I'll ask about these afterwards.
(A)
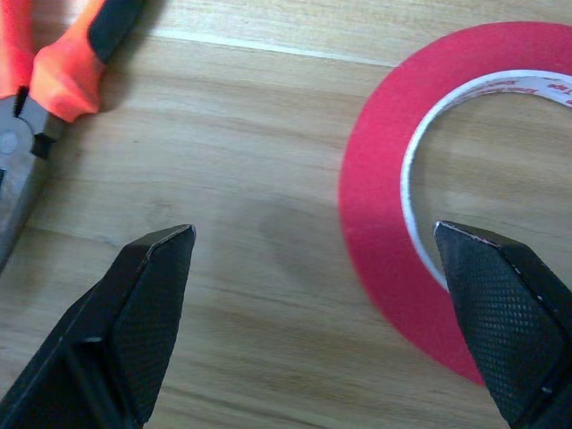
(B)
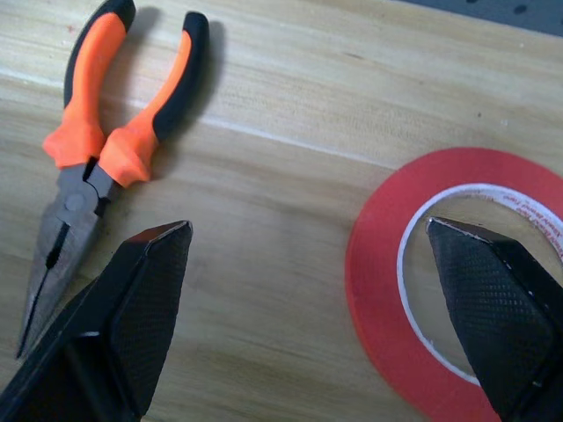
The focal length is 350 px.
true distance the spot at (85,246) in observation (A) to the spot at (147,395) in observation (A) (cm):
7.5
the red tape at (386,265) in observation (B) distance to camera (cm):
14.1
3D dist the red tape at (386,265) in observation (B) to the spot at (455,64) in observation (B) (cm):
12.2
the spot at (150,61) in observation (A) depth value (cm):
13.4
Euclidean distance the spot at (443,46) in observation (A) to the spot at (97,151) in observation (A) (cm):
12.9
